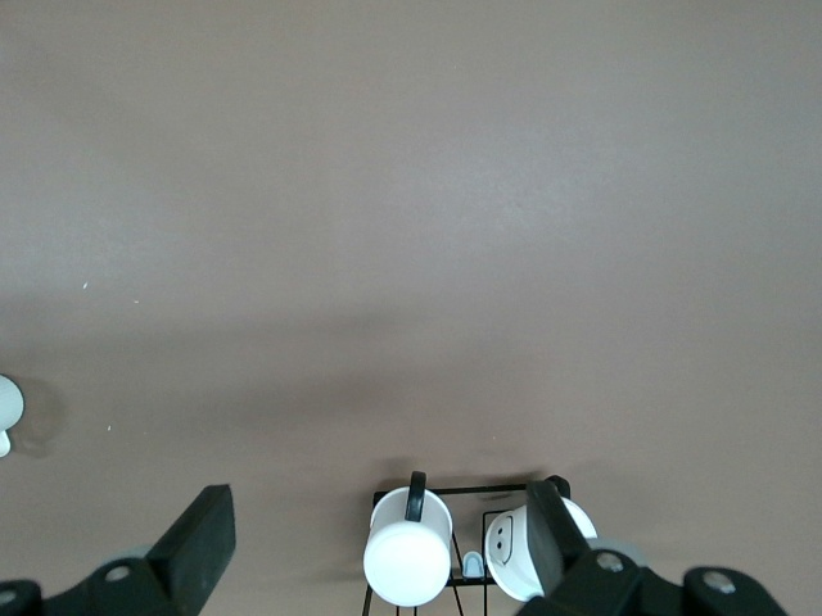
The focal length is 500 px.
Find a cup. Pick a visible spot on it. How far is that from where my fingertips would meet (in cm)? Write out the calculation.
Where the fingertips would meet: pixel (381, 490), depth ≈ 16.4 cm
Cup: pixel (406, 561), depth ≈ 49.4 cm
Ahead = object depth - fingertip depth = 49.4 - 16.4 = 33.0 cm
Right of the fingertips ≈ 0.3 cm
Down from the fingertips ≈ 19.2 cm
Distance = sqrt(ahead^2 + right^2 + down^2) = sqrt(33.0^2 + 0.3^2 + 19.2^2) = 38.2 cm
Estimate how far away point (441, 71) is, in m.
0.562
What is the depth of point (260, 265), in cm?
60.5
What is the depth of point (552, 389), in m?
0.616
